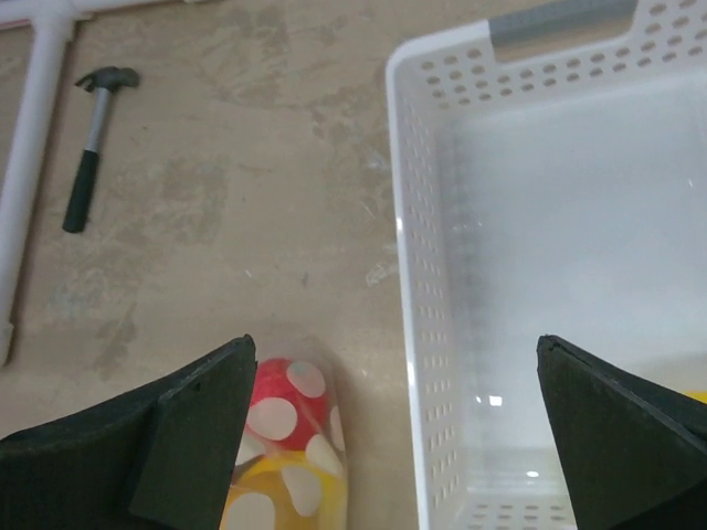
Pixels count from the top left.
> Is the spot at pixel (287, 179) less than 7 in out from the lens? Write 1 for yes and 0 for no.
0
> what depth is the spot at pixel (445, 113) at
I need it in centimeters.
I'd estimate 34.5 cm.
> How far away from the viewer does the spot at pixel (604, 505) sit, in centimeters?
About 9.9 cm.
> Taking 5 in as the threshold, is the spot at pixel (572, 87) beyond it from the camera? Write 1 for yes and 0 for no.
1
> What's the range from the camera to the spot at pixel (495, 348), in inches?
About 12.5 in from the camera.
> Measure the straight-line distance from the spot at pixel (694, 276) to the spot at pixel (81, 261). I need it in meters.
Straight line: 0.512 m.
